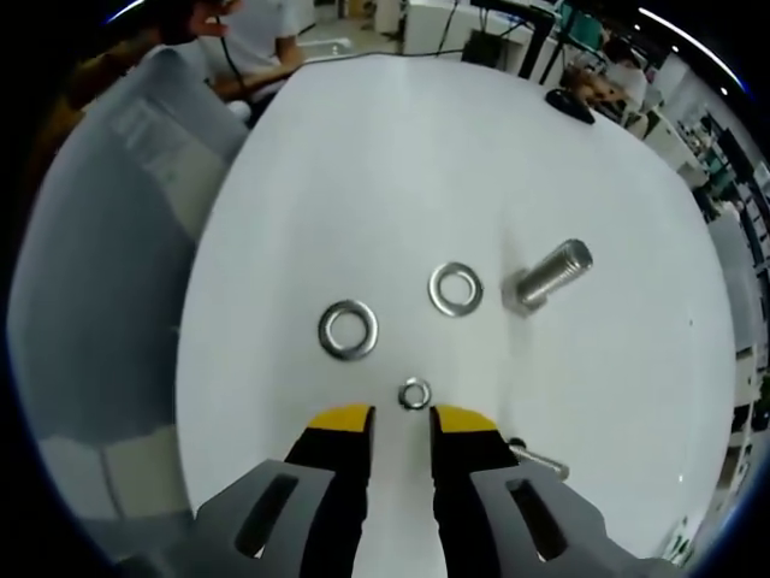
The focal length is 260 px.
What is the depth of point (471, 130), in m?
0.22
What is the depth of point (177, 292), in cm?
15.1
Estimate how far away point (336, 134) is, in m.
0.20
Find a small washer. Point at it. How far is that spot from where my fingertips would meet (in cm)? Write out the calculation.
Where the fingertips would meet: at (400, 410), depth ≈ 12.5 cm
Small washer: at (415, 393), depth ≈ 13.8 cm
Forward = object depth − fingertip depth = 13.8 − 12.5 = 1.3 cm
Right of the fingertips ≈ 0.9 cm
Down from the fingertips ≈ -0.5 cm
Total distance = √(forward² + right² + down²) = √(1.3² + 0.9² + (-0.5)²) = 1.7 cm
